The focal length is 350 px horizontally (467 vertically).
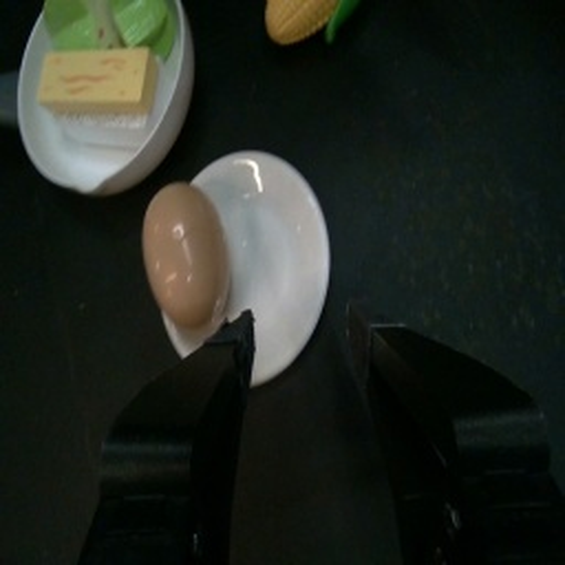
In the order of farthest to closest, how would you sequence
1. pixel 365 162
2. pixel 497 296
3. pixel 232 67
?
1. pixel 232 67
2. pixel 365 162
3. pixel 497 296

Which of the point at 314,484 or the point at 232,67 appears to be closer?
the point at 314,484

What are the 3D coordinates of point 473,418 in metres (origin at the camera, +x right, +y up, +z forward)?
(0.040, -0.021, 0.071)

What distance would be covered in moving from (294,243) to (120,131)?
0.418 ft

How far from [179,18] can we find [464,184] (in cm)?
18.6

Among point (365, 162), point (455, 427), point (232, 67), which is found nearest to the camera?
point (455, 427)

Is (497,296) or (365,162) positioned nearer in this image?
(497,296)

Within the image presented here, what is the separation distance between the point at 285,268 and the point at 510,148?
125 mm

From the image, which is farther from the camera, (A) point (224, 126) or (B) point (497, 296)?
(A) point (224, 126)

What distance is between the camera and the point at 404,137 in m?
0.191

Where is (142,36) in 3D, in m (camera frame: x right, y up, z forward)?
(-0.088, 0.117, 0.216)

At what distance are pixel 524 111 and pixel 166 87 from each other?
0.205 metres

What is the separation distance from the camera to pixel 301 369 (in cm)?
18.1

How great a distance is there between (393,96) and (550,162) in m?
0.082

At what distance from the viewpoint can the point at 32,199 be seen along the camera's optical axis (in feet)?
0.835

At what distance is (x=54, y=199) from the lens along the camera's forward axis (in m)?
0.249

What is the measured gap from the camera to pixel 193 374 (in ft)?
0.308

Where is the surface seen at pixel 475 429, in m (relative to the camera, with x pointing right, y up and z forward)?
(0.040, -0.022, 0.071)

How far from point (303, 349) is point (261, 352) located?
22 mm

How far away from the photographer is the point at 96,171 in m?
0.225

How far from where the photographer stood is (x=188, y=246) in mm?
161

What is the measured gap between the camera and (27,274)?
241 mm

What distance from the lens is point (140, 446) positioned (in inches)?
2.79
